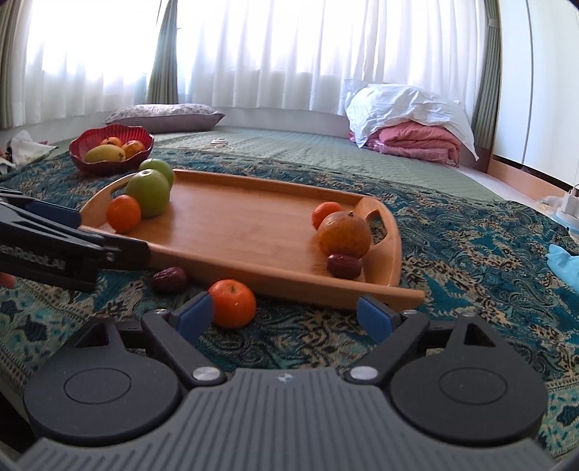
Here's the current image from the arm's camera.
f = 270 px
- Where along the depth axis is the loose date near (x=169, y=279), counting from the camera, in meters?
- 0.192m
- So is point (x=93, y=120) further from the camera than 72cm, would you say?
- yes
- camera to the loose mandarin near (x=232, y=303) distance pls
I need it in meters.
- 0.171m
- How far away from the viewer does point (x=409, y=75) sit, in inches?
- 55.4in
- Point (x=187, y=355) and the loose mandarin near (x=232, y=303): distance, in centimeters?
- 10.9cm
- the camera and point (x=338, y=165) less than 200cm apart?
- yes
